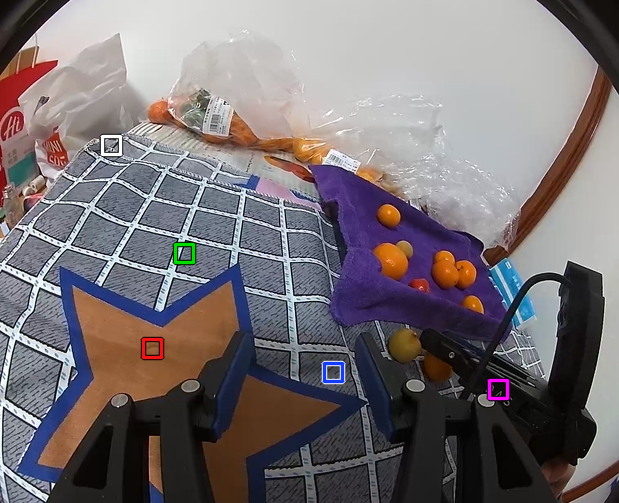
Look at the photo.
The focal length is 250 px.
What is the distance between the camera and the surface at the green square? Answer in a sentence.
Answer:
Its depth is about 16.1 cm.
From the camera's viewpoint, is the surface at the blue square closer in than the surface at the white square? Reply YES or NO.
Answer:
YES
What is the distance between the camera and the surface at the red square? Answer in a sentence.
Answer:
The camera is 10.3 cm from the surface at the red square.
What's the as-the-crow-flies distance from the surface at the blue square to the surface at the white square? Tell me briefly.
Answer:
Just about 29.8 cm.
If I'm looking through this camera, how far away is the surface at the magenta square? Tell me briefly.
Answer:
Depth: 10.0 cm.
